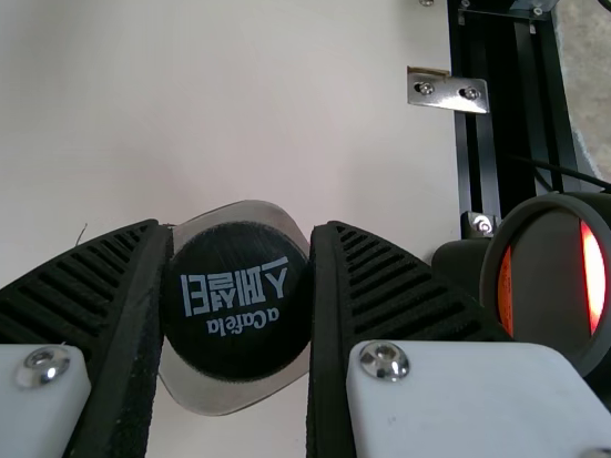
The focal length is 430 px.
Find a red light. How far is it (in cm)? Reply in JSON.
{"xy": [596, 276], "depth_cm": 17.8}
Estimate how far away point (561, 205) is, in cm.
20.1
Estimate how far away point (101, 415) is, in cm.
6.6
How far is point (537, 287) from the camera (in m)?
0.215
